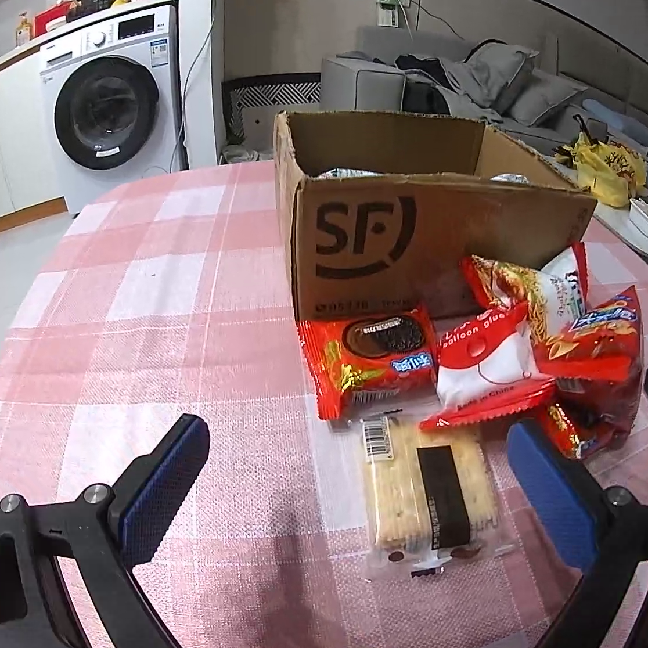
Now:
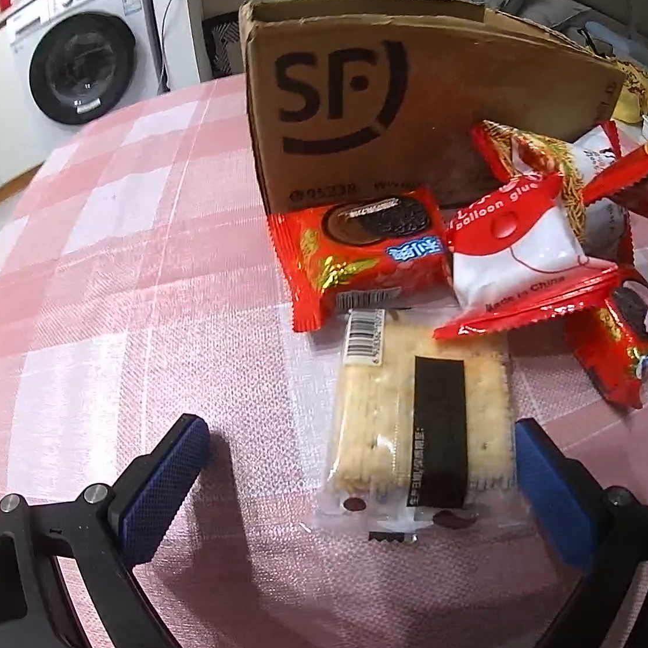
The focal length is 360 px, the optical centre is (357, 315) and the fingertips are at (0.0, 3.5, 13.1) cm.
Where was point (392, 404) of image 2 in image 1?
[407, 484]
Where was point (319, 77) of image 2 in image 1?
[349, 222]
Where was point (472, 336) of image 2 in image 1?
[448, 427]
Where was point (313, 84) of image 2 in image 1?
[344, 227]
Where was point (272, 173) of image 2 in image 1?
[304, 290]
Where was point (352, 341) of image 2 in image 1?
[370, 444]
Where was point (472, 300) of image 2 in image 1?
[448, 401]
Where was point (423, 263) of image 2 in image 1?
[416, 373]
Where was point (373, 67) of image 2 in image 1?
[389, 216]
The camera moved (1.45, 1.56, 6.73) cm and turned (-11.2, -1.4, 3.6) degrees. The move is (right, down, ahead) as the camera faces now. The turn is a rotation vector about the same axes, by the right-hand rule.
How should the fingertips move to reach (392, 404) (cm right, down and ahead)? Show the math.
Match in image 1: (407, 484)
Lens distortion: too large to triangulate
Depth by eye ≈ 14.0 cm
Right of the camera = (x - centre x) × depth / focal length = (392 - 357) × 14.0 / 360 = 1.4 cm
Down from the camera = (y - centre y) × depth / focal length = (404 - 315) × 14.0 / 360 = 3.5 cm
Offset = (right, down, depth) - fingertips = (1.4, 3.5, 14.0) - (0.0, 3.5, 13.1) = (1.4, 0.0, 0.9) cm
If I closed now, would that point be between the fingertips? maybe
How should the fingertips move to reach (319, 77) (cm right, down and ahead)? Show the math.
Match in image 1: (349, 222)
Lens distortion: too large to triangulate
Depth by eye ≈ 16.0 cm
Right of the camera ≈ -2.0 cm
Down from the camera ≈ -12.6 cm
Offset = (right, down, depth) - fingertips = (-2.0, -12.6, 16.0) - (0.0, 3.5, 13.1) = (-2.0, -16.1, 2.9) cm
If I closed now, would that point be between the fingertips? no
